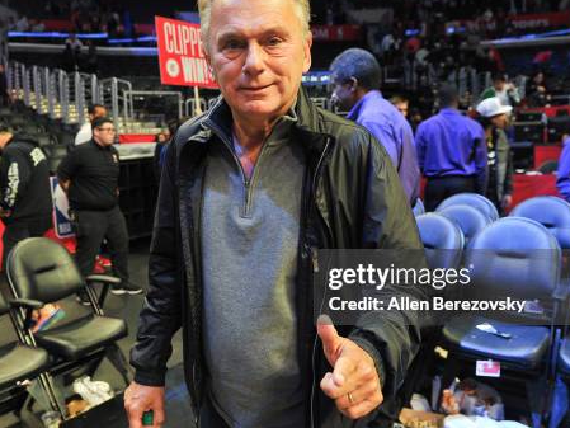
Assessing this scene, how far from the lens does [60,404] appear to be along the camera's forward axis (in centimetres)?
278

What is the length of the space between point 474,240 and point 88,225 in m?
3.28

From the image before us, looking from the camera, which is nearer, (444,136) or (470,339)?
(470,339)

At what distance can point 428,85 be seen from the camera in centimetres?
1805

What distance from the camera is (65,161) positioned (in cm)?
462

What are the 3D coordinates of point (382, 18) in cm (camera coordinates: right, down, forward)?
(438, -883, 2403)

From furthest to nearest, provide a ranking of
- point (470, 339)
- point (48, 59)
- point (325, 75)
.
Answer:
1. point (48, 59)
2. point (325, 75)
3. point (470, 339)

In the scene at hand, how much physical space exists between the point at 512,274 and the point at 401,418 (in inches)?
52.1

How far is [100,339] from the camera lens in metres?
3.03

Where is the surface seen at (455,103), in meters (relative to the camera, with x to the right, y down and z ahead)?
(1.46, -0.96, 4.67)

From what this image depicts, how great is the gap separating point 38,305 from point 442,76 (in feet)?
57.2

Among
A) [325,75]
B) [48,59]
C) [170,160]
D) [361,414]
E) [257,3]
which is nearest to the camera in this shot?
[361,414]

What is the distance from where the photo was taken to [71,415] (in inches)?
113

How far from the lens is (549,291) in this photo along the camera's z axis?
8.09ft

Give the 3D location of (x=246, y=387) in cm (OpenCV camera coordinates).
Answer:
(-8, 36, 109)

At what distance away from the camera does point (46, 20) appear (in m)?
22.5

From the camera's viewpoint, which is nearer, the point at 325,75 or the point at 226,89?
the point at 226,89

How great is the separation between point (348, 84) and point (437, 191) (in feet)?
6.97

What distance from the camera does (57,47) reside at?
21.7 m

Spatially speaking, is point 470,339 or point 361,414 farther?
point 470,339

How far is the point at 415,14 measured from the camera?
2324cm

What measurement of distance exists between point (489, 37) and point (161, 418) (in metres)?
22.2

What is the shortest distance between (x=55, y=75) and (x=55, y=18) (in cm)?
1550
